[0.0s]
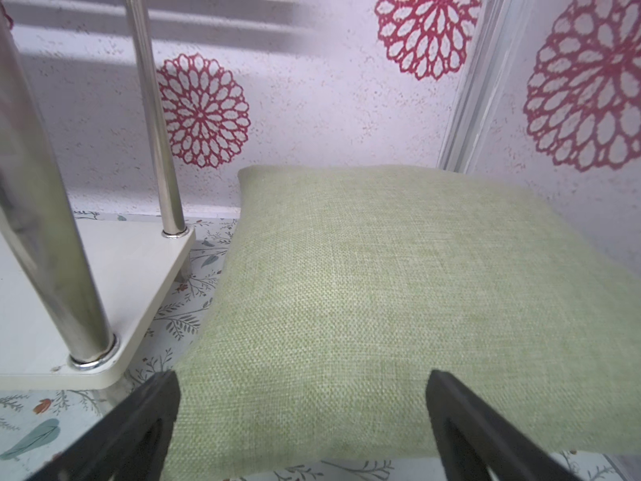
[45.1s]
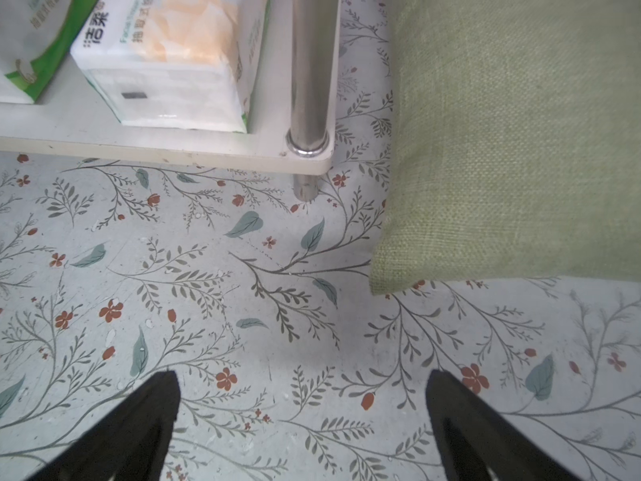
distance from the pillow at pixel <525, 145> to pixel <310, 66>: 5 inches.
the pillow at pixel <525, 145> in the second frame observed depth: 6 inches.
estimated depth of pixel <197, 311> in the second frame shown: 8 inches.
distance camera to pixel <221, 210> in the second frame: 10 inches.
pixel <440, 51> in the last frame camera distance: 7 inches.
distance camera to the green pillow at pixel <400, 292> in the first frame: 7 inches.
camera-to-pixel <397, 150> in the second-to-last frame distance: 20 inches.
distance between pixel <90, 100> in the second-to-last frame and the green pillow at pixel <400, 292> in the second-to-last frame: 22 inches.
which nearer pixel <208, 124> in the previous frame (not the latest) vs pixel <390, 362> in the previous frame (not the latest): Pixel <390, 362> in the previous frame (not the latest).
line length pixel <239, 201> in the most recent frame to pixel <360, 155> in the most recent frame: 5 inches.
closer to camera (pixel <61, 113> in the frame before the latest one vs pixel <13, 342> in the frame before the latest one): Pixel <13, 342> in the frame before the latest one.
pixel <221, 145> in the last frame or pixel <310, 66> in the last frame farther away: Pixel <221, 145> in the last frame.
